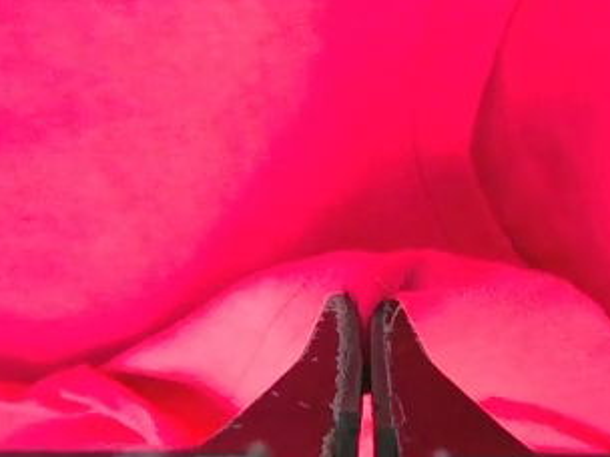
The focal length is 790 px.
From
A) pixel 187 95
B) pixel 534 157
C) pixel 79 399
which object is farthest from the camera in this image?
pixel 79 399

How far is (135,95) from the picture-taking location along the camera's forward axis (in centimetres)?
24.1

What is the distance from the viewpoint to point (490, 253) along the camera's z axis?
0.735ft

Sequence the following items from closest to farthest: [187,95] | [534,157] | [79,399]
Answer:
1. [534,157]
2. [187,95]
3. [79,399]

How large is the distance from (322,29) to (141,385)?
13.1cm

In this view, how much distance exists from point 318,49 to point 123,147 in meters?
0.070

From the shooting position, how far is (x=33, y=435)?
0.291 m

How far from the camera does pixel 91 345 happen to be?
277 mm

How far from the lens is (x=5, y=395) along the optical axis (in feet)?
0.945

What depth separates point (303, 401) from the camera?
9.5 centimetres

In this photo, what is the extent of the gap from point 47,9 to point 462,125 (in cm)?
12.8

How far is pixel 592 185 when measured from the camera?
0.212 metres

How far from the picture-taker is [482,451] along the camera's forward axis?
78mm

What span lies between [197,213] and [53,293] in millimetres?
63

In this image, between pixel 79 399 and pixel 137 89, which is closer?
pixel 137 89

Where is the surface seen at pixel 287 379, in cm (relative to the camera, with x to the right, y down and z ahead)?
(-0.2, 2.0, 10.3)

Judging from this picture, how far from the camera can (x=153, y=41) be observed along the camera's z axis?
0.765ft

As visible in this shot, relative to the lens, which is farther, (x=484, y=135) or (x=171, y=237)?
(x=171, y=237)

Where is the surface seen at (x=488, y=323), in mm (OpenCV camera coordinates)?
(47, 25, 200)

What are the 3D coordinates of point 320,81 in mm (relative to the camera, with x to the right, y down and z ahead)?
(5, -42, 224)

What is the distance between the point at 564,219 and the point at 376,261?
0.185ft

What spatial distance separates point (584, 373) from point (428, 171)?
0.230 feet

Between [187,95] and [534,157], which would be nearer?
[534,157]
